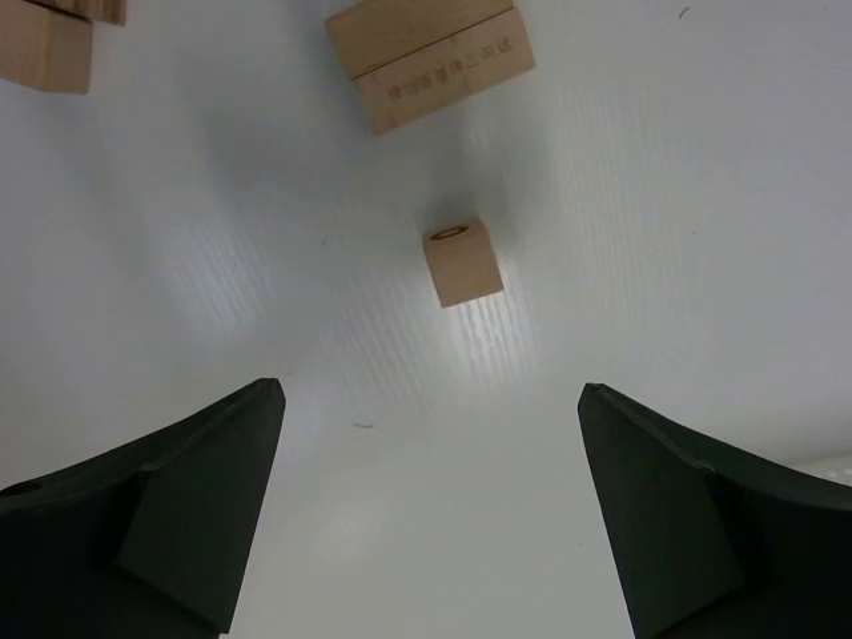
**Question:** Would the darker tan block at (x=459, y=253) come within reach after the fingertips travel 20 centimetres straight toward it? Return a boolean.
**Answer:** True

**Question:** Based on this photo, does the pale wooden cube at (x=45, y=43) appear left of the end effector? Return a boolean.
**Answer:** True

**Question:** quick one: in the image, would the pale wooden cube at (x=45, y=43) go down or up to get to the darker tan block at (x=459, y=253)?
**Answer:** down

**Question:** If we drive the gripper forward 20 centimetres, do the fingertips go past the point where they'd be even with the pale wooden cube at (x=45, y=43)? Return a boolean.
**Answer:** True

